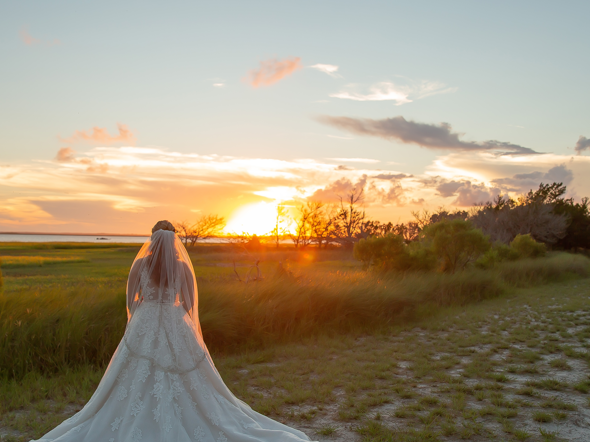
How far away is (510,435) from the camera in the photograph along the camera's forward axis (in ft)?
14.3

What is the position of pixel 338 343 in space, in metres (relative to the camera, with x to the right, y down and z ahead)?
(0.91, 2.57, 9.02)

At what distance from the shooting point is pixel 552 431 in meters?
4.44

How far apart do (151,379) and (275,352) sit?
4629 millimetres

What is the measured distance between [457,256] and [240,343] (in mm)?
13131

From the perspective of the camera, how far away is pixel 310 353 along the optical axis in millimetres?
8207

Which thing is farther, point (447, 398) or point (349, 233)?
point (349, 233)

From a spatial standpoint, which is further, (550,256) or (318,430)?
(550,256)

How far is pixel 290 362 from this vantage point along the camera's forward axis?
758cm

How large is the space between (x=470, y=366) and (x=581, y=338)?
340 centimetres

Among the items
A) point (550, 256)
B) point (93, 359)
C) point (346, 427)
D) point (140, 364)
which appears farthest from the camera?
point (550, 256)

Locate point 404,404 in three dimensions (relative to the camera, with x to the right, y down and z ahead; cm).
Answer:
(136, 229, 533)

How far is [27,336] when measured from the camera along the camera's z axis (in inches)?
263

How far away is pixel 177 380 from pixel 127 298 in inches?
40.7

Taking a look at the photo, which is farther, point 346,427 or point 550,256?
point 550,256

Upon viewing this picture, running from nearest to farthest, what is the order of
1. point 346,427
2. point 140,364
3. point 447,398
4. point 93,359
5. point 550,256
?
point 140,364
point 346,427
point 447,398
point 93,359
point 550,256

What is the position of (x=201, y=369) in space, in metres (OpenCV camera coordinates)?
(-0.89, 1.43, 4.09)

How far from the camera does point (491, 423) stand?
469 cm

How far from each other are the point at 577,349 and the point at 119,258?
1224 inches

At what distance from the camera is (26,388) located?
5751 millimetres

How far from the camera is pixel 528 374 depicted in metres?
6.66

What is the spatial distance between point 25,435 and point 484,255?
19.3m

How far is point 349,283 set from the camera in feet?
39.1
